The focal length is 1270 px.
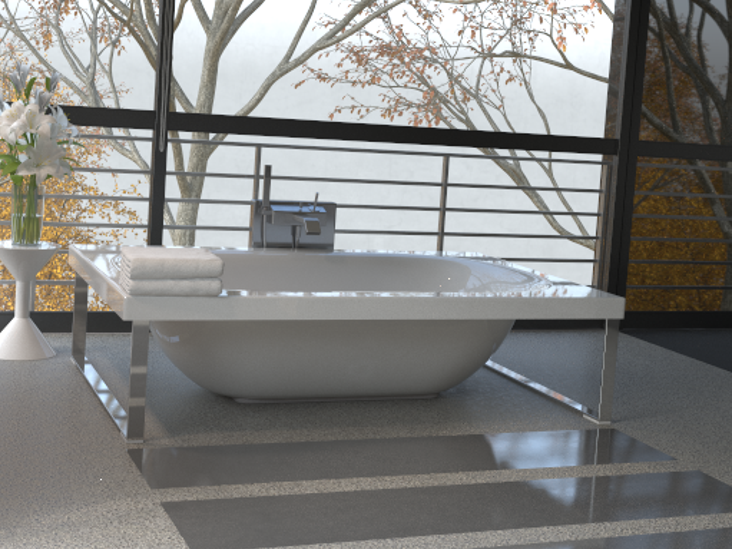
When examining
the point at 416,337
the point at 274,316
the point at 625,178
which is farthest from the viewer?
the point at 625,178

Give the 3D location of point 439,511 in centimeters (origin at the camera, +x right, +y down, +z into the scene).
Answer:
(22, 71, 384)

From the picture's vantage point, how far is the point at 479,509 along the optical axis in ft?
12.7

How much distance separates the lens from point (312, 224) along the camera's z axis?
5663 mm

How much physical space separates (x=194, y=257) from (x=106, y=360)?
1.41m

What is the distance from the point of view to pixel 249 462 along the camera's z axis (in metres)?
4.22

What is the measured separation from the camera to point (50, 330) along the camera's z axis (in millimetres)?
6107

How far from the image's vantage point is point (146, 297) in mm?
4292

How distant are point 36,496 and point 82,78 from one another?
18103 millimetres

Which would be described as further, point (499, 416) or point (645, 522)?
point (499, 416)

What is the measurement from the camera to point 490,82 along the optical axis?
28.0ft

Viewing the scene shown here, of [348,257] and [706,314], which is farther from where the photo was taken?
[706,314]

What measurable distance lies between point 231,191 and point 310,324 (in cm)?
315

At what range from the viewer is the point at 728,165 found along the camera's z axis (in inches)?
245

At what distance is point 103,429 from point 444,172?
602cm

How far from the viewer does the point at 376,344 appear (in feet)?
16.1

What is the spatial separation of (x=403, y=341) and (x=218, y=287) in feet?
2.94

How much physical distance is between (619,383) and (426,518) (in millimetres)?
2253

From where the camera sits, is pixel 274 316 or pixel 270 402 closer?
pixel 274 316

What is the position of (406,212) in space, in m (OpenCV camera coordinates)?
(0.26, -0.40, 8.29)

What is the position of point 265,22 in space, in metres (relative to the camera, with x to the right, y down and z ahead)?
(-0.63, -1.58, 7.89)

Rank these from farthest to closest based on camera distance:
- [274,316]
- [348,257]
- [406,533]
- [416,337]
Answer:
[348,257]
[416,337]
[274,316]
[406,533]

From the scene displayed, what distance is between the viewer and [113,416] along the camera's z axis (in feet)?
15.1
